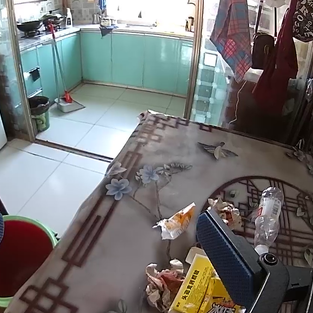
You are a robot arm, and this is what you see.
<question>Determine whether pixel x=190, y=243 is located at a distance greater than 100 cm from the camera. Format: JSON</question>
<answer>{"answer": false}</answer>
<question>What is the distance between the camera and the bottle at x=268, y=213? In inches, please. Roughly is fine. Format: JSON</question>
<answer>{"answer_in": 18}</answer>
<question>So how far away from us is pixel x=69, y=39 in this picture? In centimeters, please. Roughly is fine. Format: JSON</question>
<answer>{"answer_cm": 228}</answer>
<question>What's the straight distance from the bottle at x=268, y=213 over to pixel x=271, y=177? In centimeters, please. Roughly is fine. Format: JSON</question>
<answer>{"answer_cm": 21}</answer>
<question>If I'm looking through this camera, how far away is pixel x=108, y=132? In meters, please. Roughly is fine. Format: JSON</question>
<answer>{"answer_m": 2.03}</answer>
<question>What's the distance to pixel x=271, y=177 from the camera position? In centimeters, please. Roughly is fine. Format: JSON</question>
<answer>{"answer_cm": 63}</answer>
